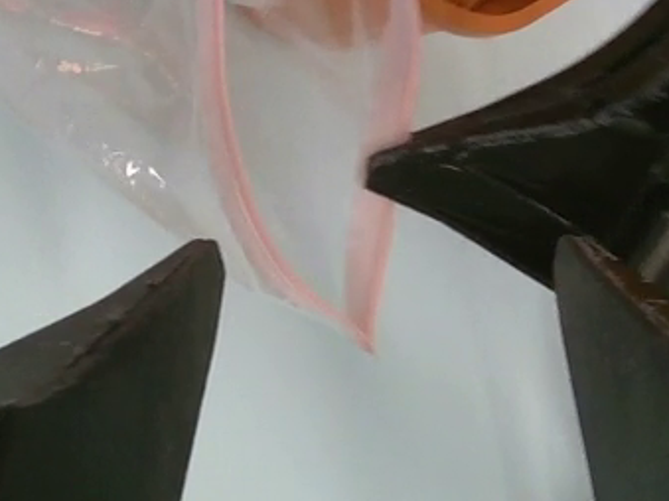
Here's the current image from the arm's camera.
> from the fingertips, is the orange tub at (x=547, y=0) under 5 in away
no
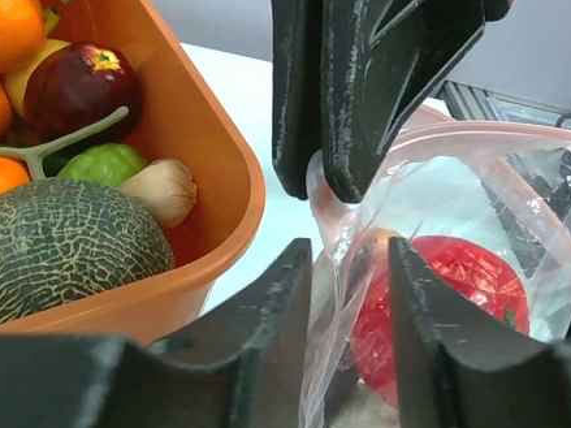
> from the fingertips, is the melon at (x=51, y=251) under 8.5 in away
yes
